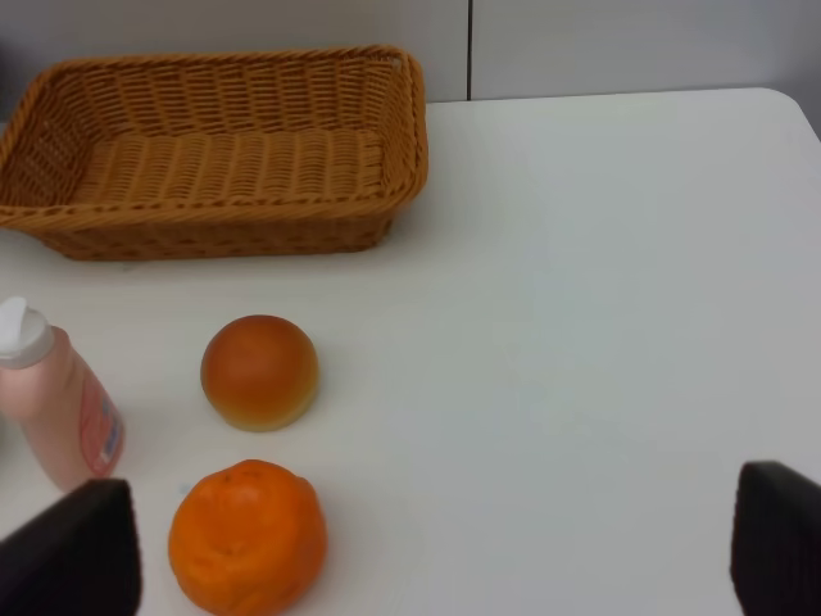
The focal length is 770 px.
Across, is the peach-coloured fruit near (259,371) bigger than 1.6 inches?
yes
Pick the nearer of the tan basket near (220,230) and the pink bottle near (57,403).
The pink bottle is the nearer one.
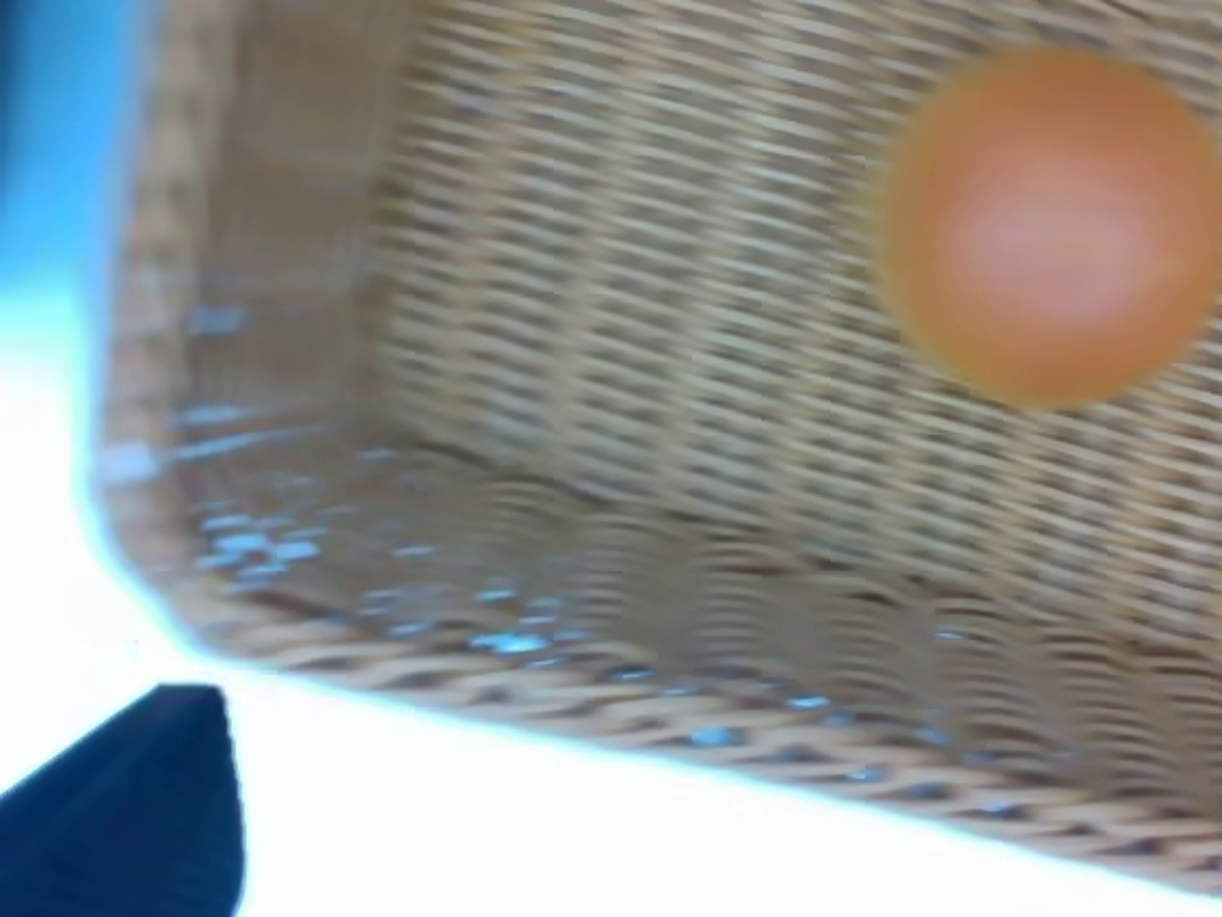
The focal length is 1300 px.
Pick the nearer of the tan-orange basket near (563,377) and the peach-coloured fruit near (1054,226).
The peach-coloured fruit is the nearer one.
